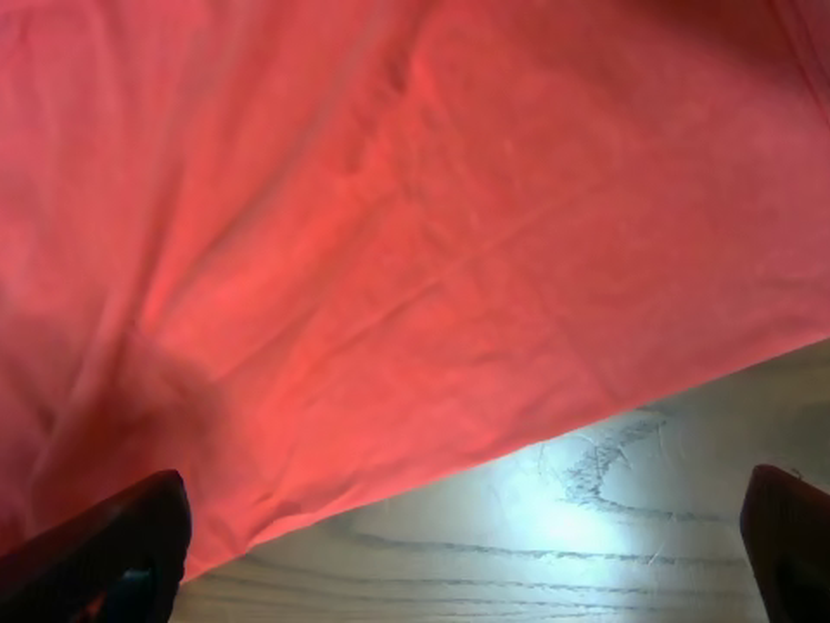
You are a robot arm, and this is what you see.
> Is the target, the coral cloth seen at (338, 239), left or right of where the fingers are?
Left.
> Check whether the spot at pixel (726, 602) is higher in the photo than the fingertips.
No.
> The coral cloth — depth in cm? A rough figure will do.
About 28 centimetres.
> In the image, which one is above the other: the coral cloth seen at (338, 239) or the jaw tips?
The coral cloth seen at (338, 239).
